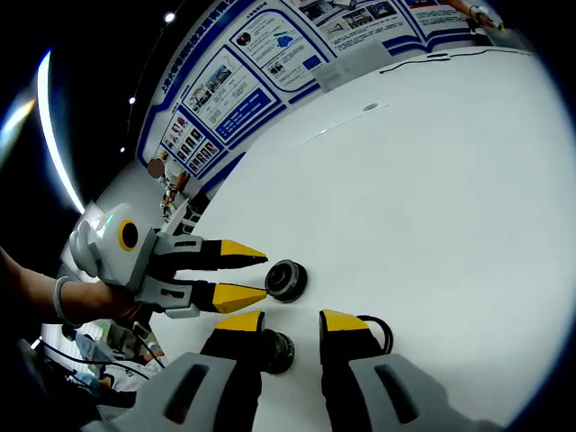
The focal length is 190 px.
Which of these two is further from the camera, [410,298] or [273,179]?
[273,179]

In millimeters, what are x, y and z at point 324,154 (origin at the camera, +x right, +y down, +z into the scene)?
(63, -130, 346)

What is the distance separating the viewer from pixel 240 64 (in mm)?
1568

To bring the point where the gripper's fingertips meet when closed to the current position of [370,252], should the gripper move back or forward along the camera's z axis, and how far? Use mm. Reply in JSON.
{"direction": "forward", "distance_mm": 31}

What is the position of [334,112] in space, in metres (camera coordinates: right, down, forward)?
(0.129, -0.327, 0.495)

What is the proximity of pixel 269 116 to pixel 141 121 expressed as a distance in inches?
103.35

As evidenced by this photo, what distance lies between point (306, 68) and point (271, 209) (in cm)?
201.8

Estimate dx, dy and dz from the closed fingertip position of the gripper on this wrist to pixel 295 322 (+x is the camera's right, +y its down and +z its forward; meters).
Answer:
(0.000, 0.030, 0.032)

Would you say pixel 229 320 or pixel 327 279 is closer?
pixel 229 320

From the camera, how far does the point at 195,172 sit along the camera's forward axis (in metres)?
3.198

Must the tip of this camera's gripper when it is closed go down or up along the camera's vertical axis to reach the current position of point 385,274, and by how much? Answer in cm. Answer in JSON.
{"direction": "up", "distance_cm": 2.1}

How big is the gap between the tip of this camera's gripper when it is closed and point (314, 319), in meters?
0.036

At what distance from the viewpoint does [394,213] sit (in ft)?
0.538

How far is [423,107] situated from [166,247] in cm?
44.0

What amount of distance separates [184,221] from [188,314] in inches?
79.68

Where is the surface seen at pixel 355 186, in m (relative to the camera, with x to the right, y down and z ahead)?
(0.081, -0.044, 0.226)

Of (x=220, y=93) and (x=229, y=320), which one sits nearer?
(x=229, y=320)

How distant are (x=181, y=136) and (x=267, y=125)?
5.194 feet

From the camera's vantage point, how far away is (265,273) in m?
0.232

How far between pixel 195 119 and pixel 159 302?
9.806 feet

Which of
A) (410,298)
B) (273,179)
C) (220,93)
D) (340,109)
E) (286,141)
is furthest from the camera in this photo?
(220,93)

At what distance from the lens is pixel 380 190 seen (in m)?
0.195

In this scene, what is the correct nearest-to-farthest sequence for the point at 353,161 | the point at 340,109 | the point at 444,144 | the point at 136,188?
1. the point at 444,144
2. the point at 353,161
3. the point at 340,109
4. the point at 136,188

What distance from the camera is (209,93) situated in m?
1.916

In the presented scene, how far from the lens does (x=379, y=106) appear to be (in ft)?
1.110

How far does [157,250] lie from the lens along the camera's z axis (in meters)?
0.164

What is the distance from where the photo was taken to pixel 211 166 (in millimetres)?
2989
